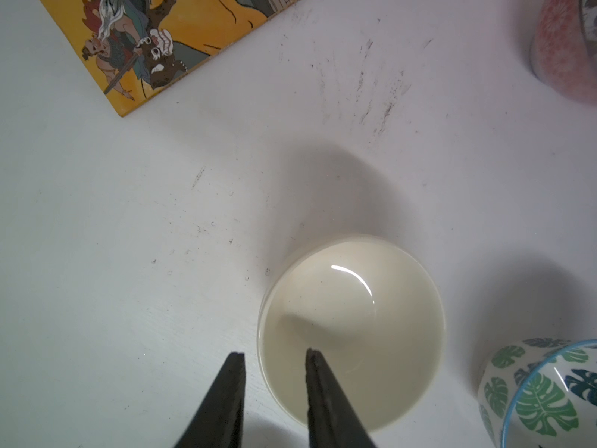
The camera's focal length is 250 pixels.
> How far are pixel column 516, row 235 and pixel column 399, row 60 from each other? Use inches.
6.8 inches
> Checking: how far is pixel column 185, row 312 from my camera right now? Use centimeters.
19.2 centimeters
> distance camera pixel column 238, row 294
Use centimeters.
19.8 centimeters
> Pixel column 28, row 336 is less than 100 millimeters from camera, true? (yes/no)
No
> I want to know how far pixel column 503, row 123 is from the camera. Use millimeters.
224 millimeters
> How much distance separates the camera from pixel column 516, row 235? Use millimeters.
235 millimeters
